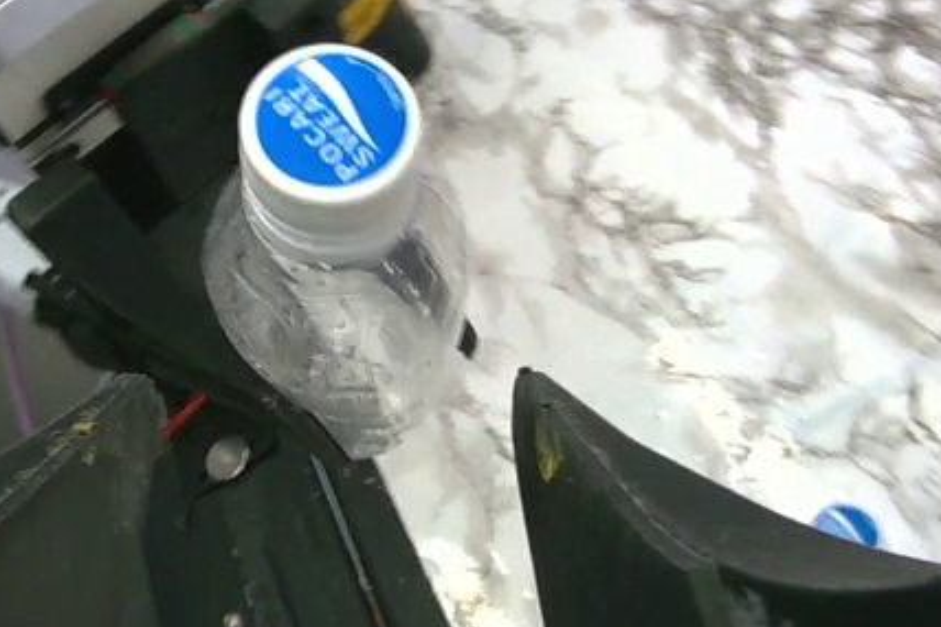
Question: How far from the tips of my gripper is the white cap seen at x=328, y=115?
Answer: Roughly 47 mm

Question: the blue cap seen at x=847, y=515 less than 100 mm from the end effector fingertips
Answer: No

